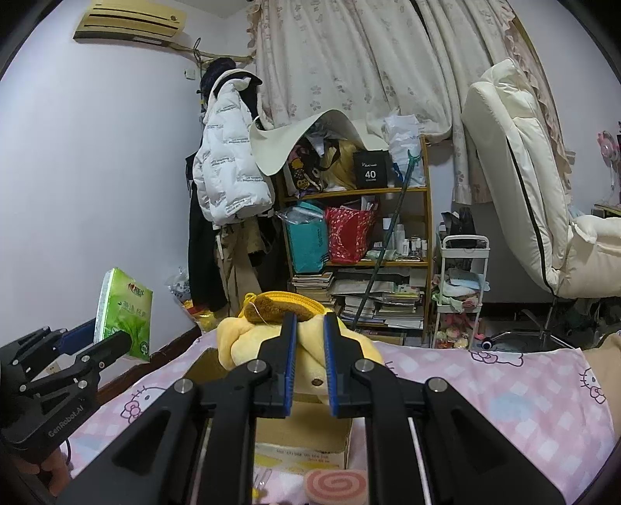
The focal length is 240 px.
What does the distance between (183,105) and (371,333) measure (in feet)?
5.744

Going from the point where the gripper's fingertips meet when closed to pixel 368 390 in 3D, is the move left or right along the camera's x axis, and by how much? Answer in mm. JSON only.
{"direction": "right", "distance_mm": 19}

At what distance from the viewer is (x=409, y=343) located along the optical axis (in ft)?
3.545

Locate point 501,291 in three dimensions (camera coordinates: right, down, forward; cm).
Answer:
(111.7, 19.5, 105.2)

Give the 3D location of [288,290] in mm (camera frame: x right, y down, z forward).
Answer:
(-105, 170, 1247)

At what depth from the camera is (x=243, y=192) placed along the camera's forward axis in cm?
83.7

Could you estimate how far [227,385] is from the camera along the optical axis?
6.7cm

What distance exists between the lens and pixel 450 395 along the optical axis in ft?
0.187

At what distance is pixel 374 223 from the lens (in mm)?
1101

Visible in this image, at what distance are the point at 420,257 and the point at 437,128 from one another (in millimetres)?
637

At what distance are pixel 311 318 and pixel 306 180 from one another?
1029mm

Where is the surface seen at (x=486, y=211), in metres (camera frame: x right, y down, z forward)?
(0.897, -0.236, 0.951)

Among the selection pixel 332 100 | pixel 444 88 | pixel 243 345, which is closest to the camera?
pixel 243 345

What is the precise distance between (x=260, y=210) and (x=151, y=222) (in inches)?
25.76

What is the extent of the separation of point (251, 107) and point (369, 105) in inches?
25.16

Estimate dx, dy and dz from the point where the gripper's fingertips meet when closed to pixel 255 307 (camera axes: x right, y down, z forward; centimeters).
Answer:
(-3.4, -0.6, 1.2)

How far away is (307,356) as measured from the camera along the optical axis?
114 mm

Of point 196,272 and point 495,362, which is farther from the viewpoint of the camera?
point 196,272

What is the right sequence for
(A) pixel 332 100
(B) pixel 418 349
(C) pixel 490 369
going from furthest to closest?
(A) pixel 332 100, (B) pixel 418 349, (C) pixel 490 369

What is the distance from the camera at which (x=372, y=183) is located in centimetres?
96.9

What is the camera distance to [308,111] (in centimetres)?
117.7

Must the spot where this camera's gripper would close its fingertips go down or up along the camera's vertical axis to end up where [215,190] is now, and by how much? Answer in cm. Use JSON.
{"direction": "up", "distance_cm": 29.6}

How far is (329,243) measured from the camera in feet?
3.661

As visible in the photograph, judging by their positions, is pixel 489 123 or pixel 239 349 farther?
pixel 489 123

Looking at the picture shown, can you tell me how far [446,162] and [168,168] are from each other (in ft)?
4.944

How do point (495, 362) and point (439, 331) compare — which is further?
point (439, 331)

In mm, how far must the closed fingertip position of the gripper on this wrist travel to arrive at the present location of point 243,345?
43
